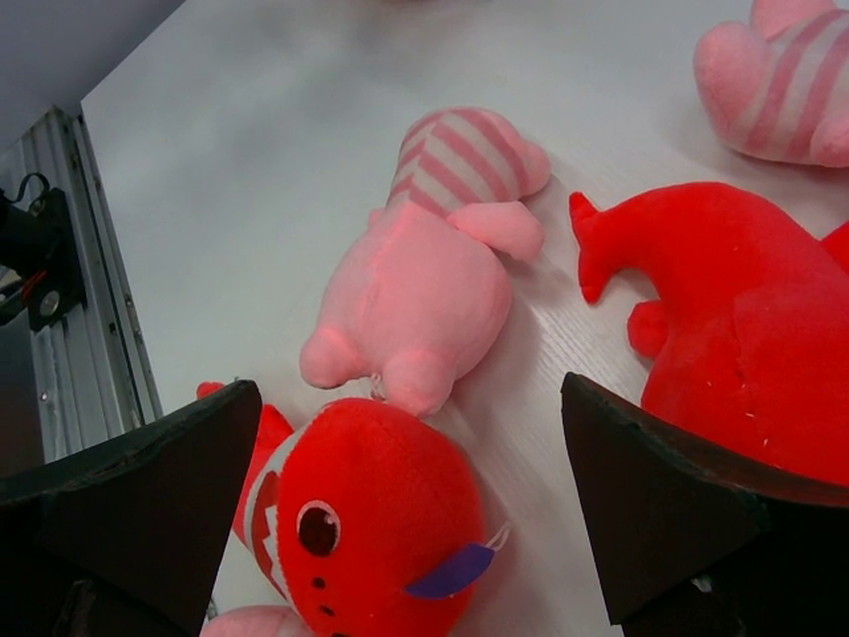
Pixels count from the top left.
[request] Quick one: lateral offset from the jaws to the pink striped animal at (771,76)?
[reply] Right by 6.7 inches.
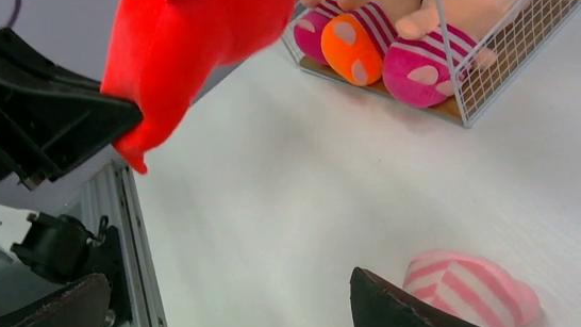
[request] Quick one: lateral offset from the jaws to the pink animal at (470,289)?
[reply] Right by 6.7 inches.
